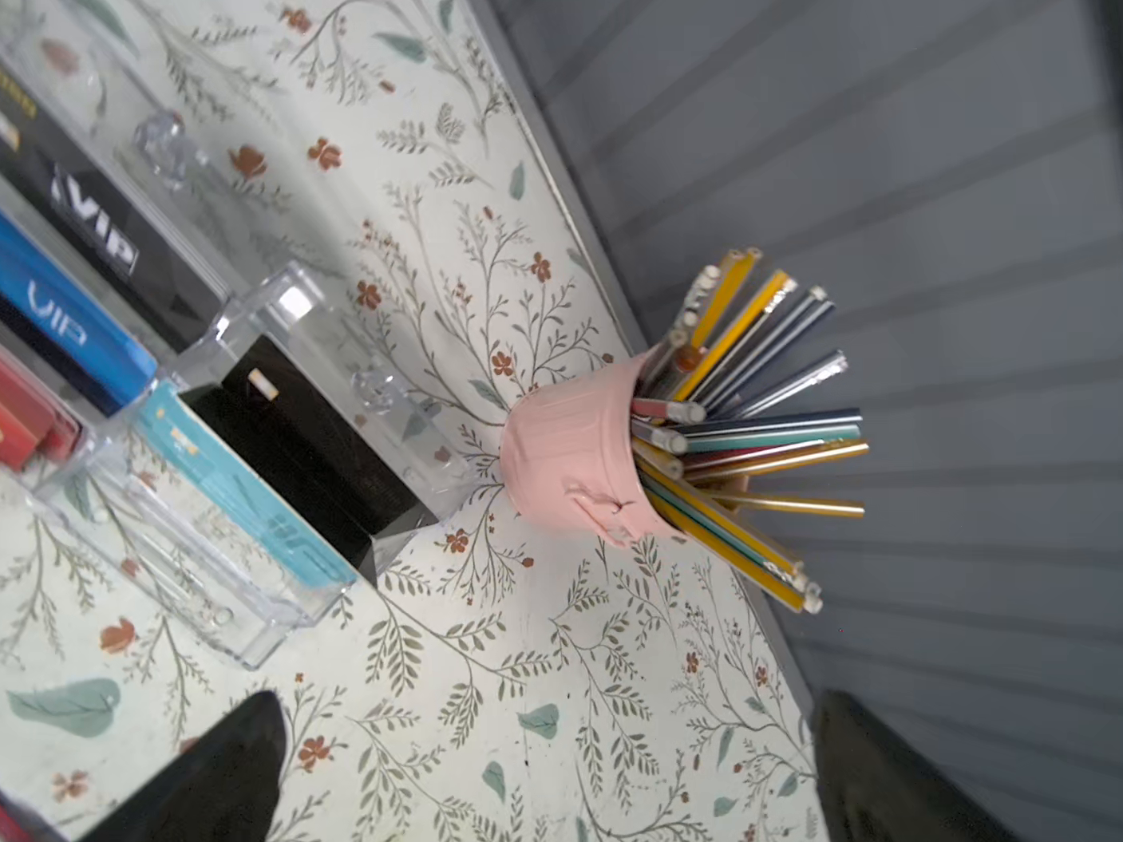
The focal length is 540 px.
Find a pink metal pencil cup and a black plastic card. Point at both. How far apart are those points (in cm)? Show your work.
Pink metal pencil cup: at (568, 459), depth ≈ 28.1 cm
Black plastic card: at (25, 143), depth ≈ 15.9 cm
Difference across the image ≈ 19.0 cm
Depth difference = 28.1 - 15.9 = 12.2 cm
Distance = √(difference across the image² + depth difference²) = √(19.0² + 12.2²) = 22.6 cm
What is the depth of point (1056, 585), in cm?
33.7
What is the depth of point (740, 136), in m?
0.335
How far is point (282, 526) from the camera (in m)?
0.204
